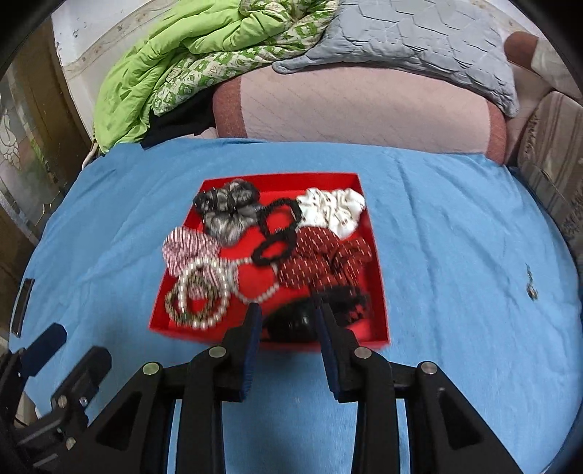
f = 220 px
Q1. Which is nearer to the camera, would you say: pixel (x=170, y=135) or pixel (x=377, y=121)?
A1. pixel (x=377, y=121)

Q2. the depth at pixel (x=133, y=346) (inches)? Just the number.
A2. 8.2

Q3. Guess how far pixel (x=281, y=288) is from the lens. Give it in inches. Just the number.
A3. 9.6

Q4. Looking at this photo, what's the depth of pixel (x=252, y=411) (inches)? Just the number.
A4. 6.6

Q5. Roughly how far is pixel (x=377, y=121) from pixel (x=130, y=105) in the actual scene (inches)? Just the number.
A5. 25.9

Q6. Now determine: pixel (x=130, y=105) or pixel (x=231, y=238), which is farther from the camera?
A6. pixel (x=130, y=105)

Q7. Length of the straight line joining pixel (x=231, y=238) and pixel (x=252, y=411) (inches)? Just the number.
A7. 7.8

